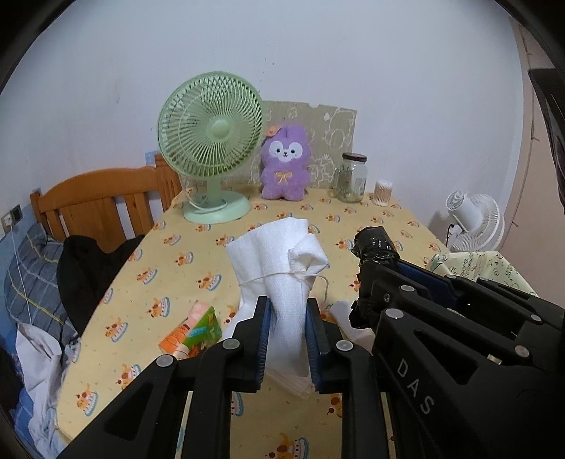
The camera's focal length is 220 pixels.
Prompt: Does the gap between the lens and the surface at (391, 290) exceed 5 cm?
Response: yes

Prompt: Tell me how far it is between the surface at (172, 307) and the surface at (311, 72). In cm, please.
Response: 68.2 cm

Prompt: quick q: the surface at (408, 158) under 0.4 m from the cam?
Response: no

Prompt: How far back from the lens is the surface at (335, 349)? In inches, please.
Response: 2.8 in

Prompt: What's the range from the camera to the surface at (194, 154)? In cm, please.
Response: 34.1 cm

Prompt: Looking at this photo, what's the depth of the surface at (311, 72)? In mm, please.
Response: 489 mm

